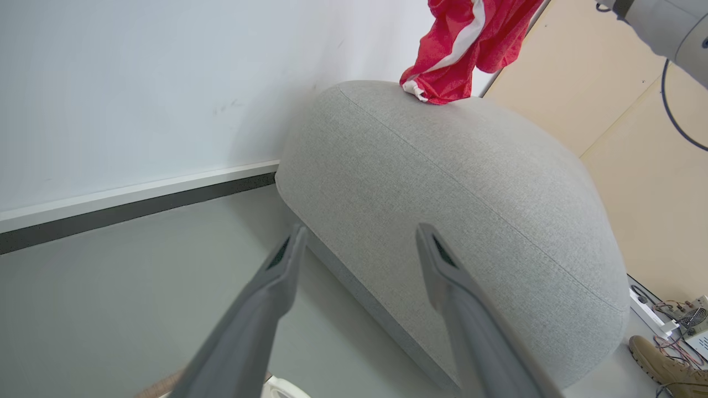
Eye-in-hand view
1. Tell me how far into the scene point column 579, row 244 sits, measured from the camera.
Approximately 32.5 centimetres
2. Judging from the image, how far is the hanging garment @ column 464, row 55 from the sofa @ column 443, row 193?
Approximately 21.2 centimetres
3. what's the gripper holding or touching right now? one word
Nothing
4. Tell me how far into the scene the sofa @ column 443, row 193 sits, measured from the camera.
Approximately 34.6 centimetres
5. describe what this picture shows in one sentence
A wrist camera view past two gripper fingers shows a rounded grey upholstered seat by a pale wall, with red and white fabric at the top and some cables and a brown shoe at the lower right.
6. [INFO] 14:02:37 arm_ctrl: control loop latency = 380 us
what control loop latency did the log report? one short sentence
The log reported a control loop latency of 380 us.
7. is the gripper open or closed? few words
Open, fingers apart
